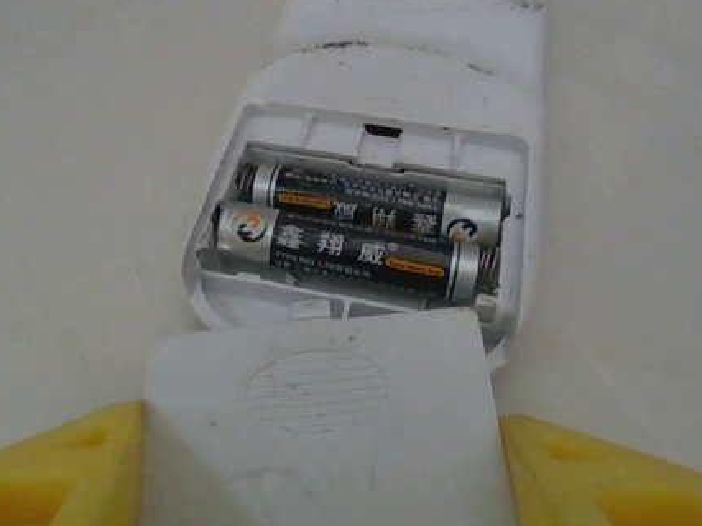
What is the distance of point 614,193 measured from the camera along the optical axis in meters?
0.123

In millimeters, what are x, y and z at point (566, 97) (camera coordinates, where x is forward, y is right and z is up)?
(136, 45, 35)

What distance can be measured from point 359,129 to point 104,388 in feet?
0.196

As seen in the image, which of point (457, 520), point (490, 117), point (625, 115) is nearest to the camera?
point (457, 520)

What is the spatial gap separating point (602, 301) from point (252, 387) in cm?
6.1

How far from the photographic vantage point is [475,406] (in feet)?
0.301

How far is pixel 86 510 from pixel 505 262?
0.066 meters

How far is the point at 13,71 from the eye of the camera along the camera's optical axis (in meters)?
0.141

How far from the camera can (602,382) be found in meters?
0.104

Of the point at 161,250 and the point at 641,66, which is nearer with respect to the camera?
the point at 161,250

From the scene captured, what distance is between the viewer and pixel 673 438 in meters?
0.100

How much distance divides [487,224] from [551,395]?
1.11 inches

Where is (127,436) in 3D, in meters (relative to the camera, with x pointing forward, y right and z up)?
(0.082, -0.028, -0.022)

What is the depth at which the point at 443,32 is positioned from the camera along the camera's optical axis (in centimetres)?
12.3

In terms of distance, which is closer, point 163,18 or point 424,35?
point 424,35

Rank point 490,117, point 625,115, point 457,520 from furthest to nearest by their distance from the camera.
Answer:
point 625,115
point 490,117
point 457,520

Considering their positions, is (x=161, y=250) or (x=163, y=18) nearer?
(x=161, y=250)

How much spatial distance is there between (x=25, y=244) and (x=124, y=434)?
5.3 cm

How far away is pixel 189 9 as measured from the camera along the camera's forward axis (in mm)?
152

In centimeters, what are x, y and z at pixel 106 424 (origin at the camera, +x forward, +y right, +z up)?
(8.6, -3.2, -2.1)

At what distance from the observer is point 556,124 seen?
0.434 ft

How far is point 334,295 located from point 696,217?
70mm

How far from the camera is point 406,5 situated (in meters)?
0.129
